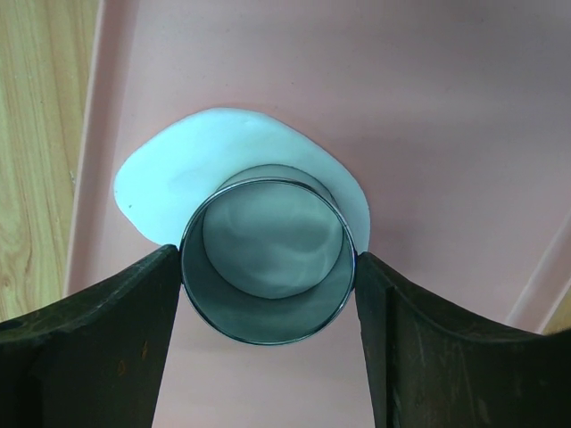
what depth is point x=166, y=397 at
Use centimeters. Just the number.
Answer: 21.3
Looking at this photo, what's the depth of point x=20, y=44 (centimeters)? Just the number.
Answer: 15.4
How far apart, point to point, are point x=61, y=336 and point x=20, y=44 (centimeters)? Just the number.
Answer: 14.5
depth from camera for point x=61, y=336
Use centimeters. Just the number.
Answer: 6.5
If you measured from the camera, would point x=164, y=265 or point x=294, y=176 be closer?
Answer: point x=164, y=265
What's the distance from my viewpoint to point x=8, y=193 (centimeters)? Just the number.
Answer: 17.5
